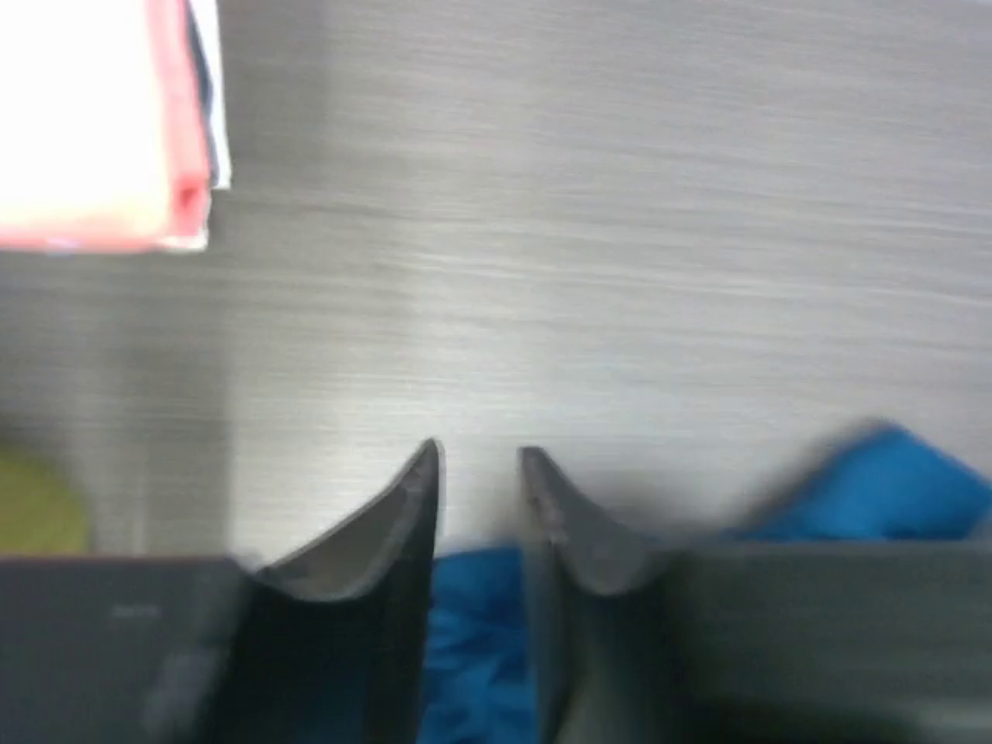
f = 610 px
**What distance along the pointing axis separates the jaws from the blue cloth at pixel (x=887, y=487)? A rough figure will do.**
126 millimeters.

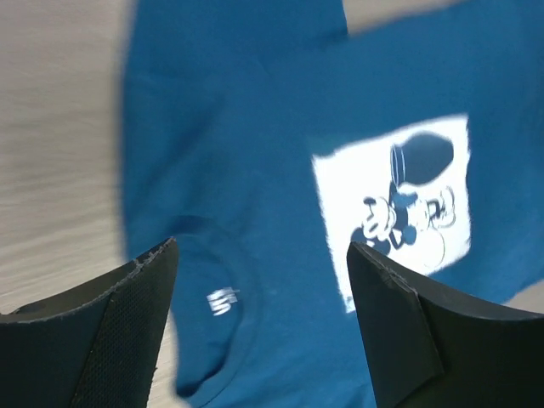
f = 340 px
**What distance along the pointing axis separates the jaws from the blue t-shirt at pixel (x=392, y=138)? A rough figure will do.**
198 millimeters.

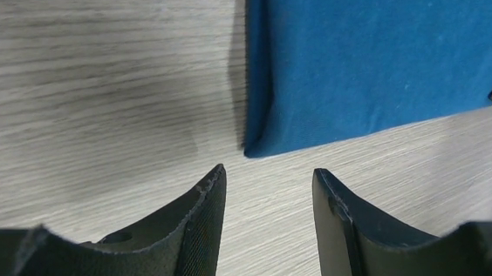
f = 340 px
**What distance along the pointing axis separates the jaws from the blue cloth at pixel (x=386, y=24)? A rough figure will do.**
72 millimeters.

